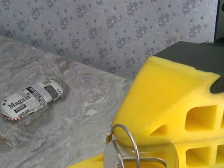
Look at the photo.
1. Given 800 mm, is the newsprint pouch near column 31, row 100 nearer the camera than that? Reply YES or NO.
YES.
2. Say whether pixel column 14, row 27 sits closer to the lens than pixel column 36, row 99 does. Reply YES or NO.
NO.
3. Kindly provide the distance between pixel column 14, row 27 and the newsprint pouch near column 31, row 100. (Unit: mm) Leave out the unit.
472
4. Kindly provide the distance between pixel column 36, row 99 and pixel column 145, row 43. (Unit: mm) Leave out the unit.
437
